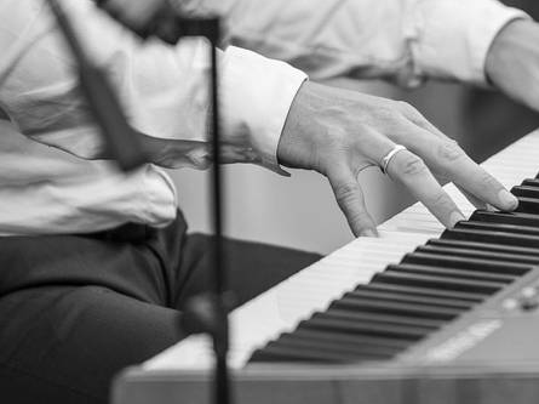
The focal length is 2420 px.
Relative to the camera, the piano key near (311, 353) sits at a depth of one hundred fifty-six centimetres.
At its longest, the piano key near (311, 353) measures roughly nine centimetres.
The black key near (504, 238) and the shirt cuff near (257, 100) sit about twenty-six centimetres from each other.
